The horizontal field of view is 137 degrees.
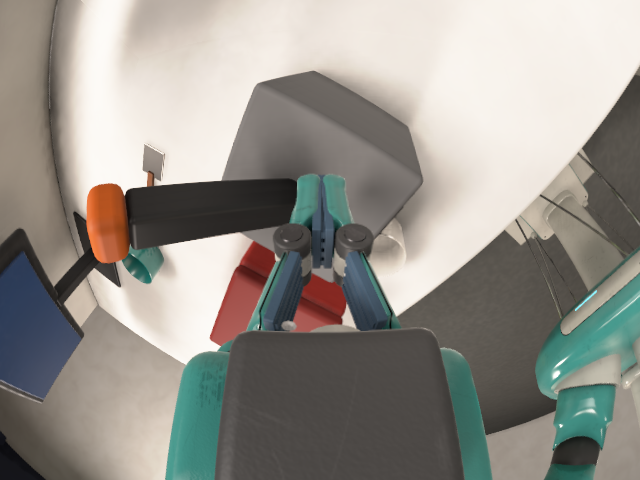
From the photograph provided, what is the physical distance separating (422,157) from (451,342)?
1911 mm

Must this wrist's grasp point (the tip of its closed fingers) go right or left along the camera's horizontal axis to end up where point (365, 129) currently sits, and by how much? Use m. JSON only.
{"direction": "right", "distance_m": 0.031}

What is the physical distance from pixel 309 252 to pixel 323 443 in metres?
0.081

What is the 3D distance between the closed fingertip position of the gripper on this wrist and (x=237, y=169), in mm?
92

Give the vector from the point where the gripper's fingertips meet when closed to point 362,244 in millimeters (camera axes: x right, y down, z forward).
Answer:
(15, 18, -37)

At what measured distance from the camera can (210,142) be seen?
34.7 cm

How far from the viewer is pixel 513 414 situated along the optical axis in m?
2.689

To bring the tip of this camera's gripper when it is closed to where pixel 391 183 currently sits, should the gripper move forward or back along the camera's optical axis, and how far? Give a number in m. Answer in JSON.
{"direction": "forward", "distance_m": 0.036}

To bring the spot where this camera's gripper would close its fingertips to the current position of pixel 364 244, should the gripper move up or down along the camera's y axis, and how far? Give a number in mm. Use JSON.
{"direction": "down", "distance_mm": 18}

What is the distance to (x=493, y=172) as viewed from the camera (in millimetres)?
281

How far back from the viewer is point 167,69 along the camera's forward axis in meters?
0.282

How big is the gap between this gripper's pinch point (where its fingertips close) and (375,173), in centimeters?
5.7

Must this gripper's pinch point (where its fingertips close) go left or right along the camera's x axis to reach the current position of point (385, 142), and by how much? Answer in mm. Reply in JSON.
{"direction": "right", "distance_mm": 46}

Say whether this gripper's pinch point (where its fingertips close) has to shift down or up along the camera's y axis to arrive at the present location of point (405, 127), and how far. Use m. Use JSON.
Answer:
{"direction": "up", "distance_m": 0.105}

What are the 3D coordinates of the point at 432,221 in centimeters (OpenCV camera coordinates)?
(15.5, -2.5, 34.7)

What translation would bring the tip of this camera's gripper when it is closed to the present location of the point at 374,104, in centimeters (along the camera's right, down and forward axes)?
(6.0, -13.4, 13.2)

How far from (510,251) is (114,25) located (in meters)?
1.687

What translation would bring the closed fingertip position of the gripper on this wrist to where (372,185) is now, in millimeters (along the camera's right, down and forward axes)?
(35, -21, 40)

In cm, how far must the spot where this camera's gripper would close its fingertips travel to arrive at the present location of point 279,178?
6.7

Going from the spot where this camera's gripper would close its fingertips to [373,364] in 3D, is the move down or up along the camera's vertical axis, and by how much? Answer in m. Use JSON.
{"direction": "down", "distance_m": 0.033}
